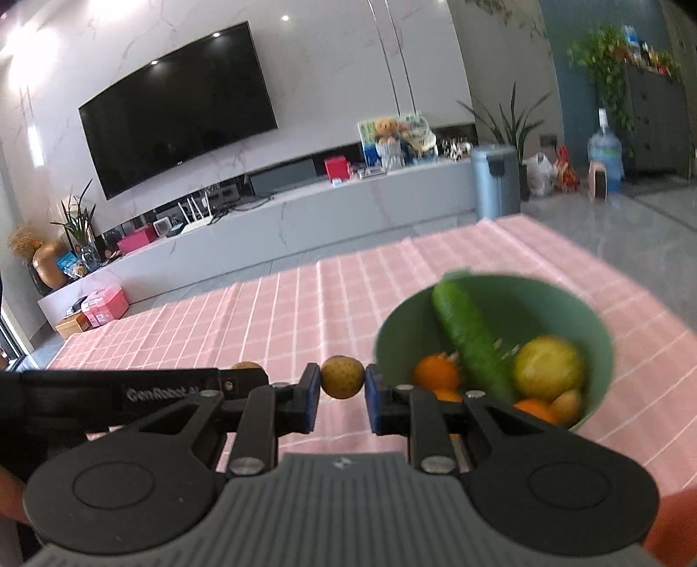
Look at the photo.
how far away is the small brown fruit near (566,404) from the camera in this shot
A rough figure will do.

0.2 m from the camera.

I need the depth offset of the surface at (447,180) relative to the green bowl near (601,345), please. A rough figure will do.

Roughly 1.5 m.

Is the large yellow-green fruit near (548,369) nearer to the camera than the small yellow-brown fruit near (342,376), or the other way round?

Should be the small yellow-brown fruit.

Which is at less depth: the grey TV counter near (305,218) or the cucumber near (471,336)?

The cucumber is nearer.

Give me the depth of the surface at (530,195). A rough figure will do.

1.8 m from the camera.

distance from the cucumber near (471,336) to the green bowl near (601,345)? A rough figure will do.

Estimated: 0.1 m.

How much distance separates the camera from the surface at (167,309)? A rough figure will do.

Roughly 0.6 m from the viewpoint.

